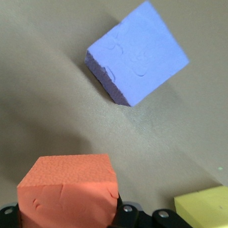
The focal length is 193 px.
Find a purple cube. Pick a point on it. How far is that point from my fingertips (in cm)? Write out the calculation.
Where the fingertips would meet: pixel (73, 189), depth: about 16.4 cm
Purple cube: pixel (136, 52), depth: about 14.8 cm
Forward = object depth - fingertip depth = 14.8 - 16.4 = -1.6 cm
Right of the fingertips: about 5.0 cm
Down from the fingertips: about -11.2 cm
Straight-line distance = sqrt(forward^2 + right^2 + down^2) = sqrt((-1.6)^2 + 5.0^2 + (-11.2)^2) = 12.4 cm
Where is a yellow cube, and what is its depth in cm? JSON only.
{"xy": [214, 214], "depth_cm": 18.5}
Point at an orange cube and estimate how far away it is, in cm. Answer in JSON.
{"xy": [67, 191], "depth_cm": 10.8}
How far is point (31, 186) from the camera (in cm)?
10.7
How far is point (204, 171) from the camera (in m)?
0.221
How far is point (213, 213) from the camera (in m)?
0.186
